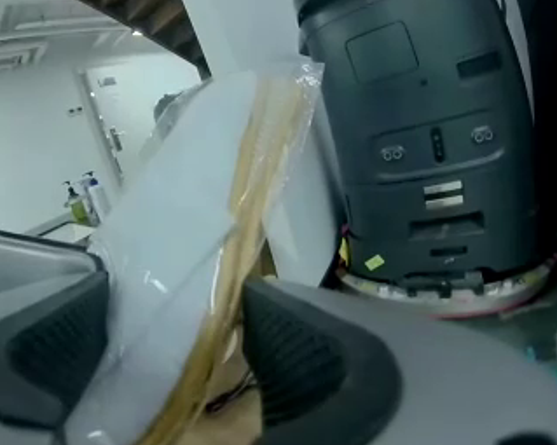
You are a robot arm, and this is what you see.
Camera-to-pixel (67, 149) range? In m, please. Just the number.
=> 2.32
Camera-to-pixel (280, 217) range? In m, please. Just the number.
=> 0.83
Camera-to-pixel (126, 46) range? In m, please. Just the number.
=> 2.82
Camera-to-pixel (42, 143) range? In m, please. Just the number.
=> 2.06
Camera-to-pixel (114, 6) range? In m, please. Just the number.
=> 1.48
Camera-to-pixel (147, 6) range? In m, please. Just the number.
=> 1.56
